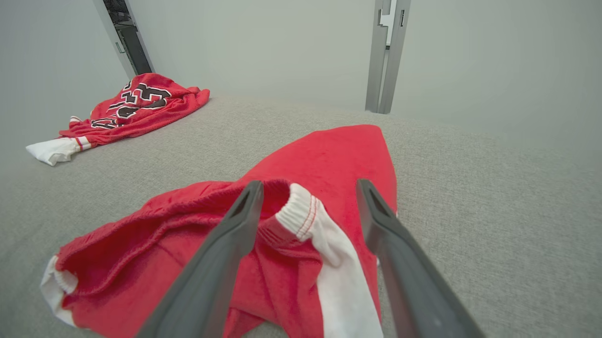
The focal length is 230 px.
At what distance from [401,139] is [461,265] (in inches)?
7.24

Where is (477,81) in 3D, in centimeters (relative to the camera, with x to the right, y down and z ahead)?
(41.9, -20.7, 54.4)

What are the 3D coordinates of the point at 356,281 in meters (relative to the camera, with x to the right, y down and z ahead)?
(0.030, 0.061, 0.125)

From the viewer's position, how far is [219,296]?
0.063 meters

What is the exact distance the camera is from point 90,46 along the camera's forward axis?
691 mm

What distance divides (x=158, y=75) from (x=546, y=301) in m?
0.570

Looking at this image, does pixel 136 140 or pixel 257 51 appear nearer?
pixel 136 140

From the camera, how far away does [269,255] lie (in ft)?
0.453

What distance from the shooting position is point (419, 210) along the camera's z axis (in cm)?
21.2

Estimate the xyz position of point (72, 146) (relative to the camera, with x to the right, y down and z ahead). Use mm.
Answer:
(-355, -34, 347)

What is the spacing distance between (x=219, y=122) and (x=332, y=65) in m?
0.431

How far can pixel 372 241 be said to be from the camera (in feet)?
0.276

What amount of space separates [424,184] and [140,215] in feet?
0.828

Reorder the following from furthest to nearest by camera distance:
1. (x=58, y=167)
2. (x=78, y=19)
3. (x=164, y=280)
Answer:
(x=78, y=19) → (x=58, y=167) → (x=164, y=280)

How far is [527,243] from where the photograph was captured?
0.590 feet

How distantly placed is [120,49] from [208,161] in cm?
79.1

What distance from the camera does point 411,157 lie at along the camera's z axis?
0.914ft

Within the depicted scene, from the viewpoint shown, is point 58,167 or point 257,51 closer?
point 58,167

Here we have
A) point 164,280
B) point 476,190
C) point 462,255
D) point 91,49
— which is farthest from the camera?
point 91,49

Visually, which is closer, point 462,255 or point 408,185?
point 462,255

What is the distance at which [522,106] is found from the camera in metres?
0.528

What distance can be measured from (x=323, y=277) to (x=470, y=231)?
14.6 centimetres

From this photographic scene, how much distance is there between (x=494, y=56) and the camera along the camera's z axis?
0.503 metres
